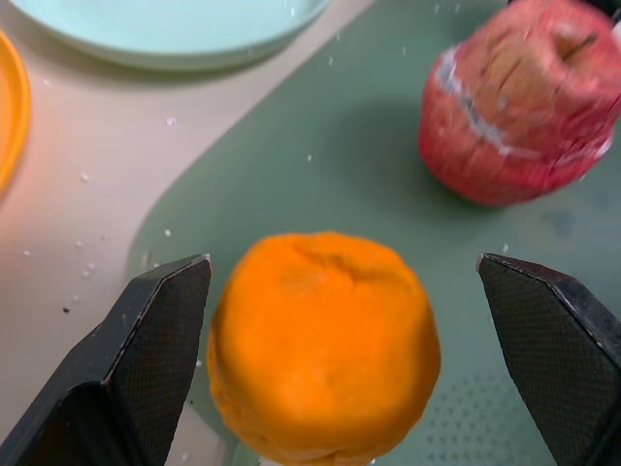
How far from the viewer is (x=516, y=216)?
175 millimetres

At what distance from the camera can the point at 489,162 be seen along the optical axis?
0.140 meters

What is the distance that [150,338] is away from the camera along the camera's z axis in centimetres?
6.6

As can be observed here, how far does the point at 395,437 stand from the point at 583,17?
0.149m

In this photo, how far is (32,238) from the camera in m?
0.158

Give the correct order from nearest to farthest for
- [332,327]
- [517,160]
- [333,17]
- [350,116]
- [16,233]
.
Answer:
[332,327] → [517,160] → [16,233] → [350,116] → [333,17]

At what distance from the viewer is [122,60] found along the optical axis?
18.6 centimetres

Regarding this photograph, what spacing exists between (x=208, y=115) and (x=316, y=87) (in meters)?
0.059

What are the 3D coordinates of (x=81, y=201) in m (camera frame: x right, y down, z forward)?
(-0.101, -0.015, 0.167)

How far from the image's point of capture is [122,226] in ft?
0.528

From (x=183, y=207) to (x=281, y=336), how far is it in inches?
3.98

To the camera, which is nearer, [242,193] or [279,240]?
[279,240]

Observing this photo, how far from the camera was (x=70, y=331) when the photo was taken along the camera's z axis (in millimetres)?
142

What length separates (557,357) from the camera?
6.9 centimetres

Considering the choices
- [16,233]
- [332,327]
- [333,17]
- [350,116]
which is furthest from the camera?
[333,17]

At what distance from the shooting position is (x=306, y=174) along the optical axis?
177mm

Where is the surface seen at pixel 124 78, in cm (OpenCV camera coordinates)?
(-9.8, -8.3, 19.9)

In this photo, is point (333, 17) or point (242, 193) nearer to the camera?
point (242, 193)

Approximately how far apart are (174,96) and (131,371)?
17.3 centimetres

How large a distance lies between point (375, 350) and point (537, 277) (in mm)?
36

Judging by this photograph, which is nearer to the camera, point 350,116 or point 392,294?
point 392,294

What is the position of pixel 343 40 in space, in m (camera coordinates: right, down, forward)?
(0.020, -0.116, 0.225)

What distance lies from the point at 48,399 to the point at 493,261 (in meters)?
0.093
